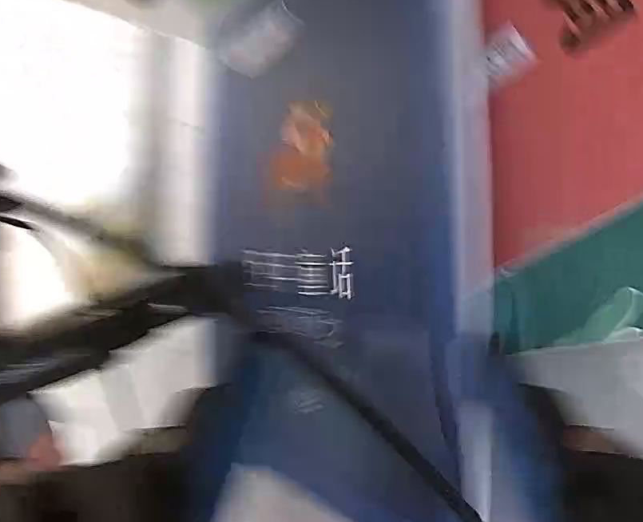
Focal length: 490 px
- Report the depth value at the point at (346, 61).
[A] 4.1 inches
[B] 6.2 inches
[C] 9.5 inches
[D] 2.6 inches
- [B] 6.2 inches
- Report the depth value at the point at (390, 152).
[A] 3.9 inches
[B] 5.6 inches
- [B] 5.6 inches
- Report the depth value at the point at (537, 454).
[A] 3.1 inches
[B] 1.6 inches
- [A] 3.1 inches
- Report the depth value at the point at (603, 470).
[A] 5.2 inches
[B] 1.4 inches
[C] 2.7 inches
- [C] 2.7 inches
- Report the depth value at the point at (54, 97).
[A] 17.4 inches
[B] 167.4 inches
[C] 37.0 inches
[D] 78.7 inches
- [C] 37.0 inches
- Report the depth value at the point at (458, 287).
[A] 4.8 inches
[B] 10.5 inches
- [A] 4.8 inches
